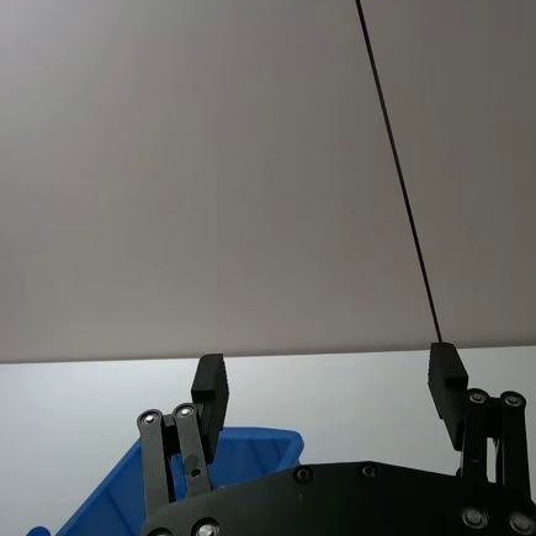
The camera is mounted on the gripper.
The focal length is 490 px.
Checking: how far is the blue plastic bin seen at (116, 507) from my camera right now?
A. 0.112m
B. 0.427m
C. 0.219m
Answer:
B
